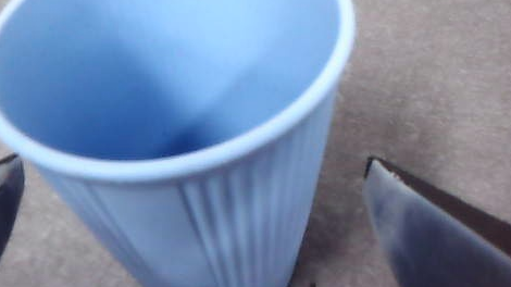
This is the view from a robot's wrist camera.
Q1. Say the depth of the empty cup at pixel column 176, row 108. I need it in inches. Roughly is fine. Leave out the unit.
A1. 7

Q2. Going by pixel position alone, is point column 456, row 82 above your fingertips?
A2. yes

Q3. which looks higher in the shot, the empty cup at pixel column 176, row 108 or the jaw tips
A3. the empty cup at pixel column 176, row 108

